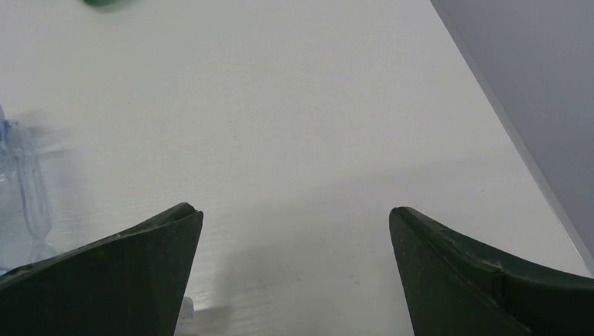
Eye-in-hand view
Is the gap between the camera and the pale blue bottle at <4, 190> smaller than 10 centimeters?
no
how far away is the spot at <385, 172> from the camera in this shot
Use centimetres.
It's roughly 23.8 centimeters from the lens.
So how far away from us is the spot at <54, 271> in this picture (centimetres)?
7.2 centimeters, roughly.
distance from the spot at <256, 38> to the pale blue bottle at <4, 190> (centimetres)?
Straight line: 21.7 centimeters.
